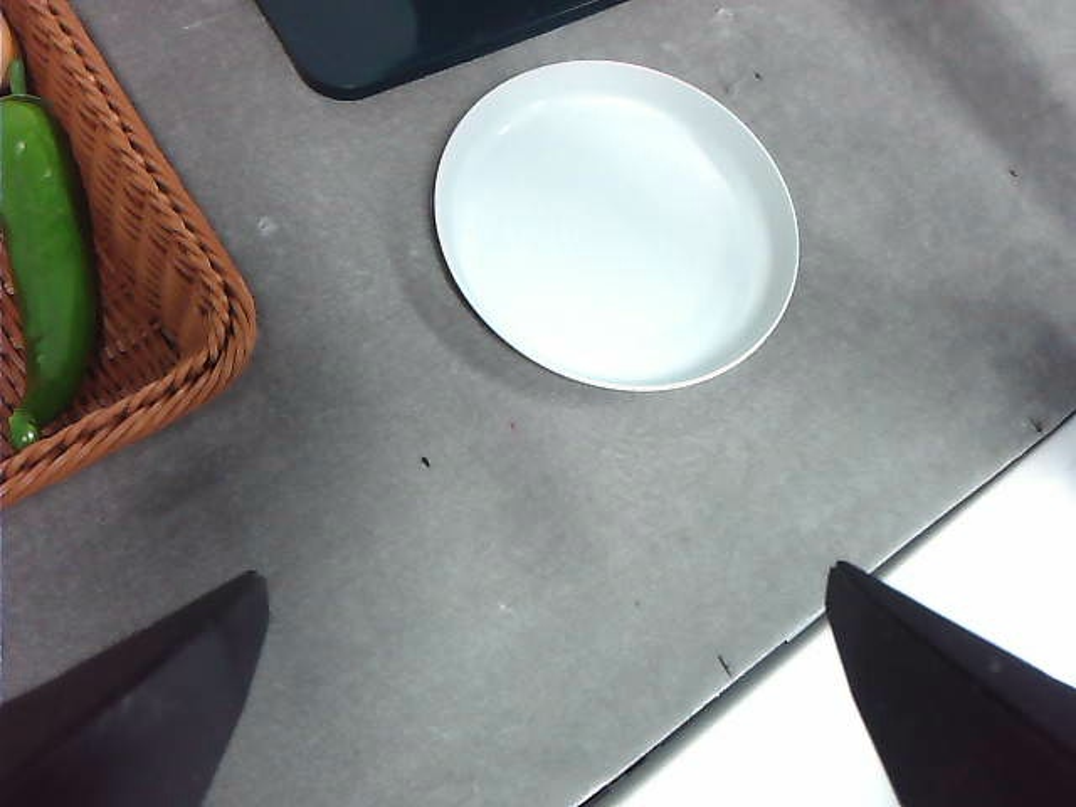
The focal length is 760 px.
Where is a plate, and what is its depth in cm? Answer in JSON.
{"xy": [617, 224], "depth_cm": 39.7}
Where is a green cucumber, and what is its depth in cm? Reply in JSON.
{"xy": [42, 253], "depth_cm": 30.5}
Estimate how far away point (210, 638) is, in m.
0.104
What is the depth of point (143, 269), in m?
0.320
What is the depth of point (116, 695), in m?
0.086
